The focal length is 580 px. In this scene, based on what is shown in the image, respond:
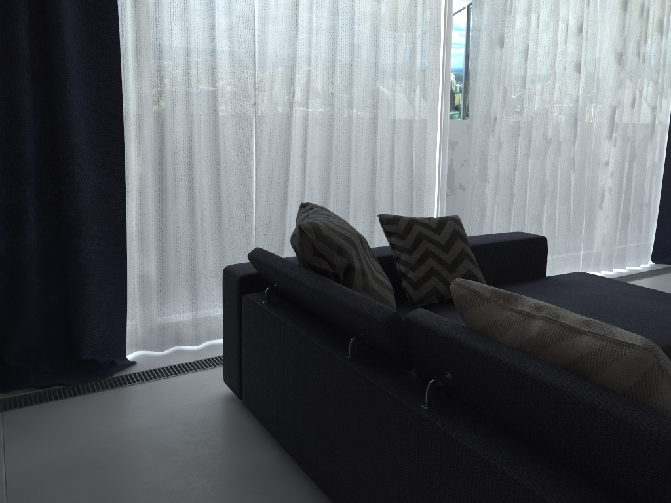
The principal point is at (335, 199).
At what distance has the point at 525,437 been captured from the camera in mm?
1084

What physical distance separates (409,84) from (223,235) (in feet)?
4.20

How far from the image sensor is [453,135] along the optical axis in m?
3.55

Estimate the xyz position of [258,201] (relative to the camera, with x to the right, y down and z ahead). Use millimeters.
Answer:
(-366, 7, 2753)

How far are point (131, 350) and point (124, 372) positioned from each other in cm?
17

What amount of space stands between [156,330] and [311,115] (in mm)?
1251

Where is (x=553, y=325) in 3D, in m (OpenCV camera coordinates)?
(0.40, 0.23, 1.06)

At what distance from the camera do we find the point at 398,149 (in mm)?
3174

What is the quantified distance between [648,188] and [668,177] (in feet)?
1.03

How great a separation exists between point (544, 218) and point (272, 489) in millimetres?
2648

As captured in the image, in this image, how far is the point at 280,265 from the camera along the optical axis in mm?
1816

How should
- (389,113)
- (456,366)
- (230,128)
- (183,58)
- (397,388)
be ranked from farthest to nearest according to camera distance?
(389,113) → (230,128) → (183,58) → (397,388) → (456,366)

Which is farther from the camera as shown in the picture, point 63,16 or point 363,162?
point 363,162

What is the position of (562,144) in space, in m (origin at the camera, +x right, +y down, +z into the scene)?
(1.48, -0.36, 3.79)

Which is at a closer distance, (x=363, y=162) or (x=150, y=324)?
(x=150, y=324)

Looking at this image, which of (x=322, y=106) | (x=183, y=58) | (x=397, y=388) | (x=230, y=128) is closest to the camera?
(x=397, y=388)

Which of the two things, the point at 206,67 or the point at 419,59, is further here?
the point at 419,59

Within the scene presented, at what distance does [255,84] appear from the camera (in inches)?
105

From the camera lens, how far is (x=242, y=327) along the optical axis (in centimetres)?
204

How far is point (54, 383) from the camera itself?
224cm

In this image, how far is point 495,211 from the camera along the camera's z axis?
3.48m

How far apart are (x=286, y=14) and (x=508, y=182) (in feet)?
5.59

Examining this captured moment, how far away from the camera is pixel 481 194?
341 centimetres
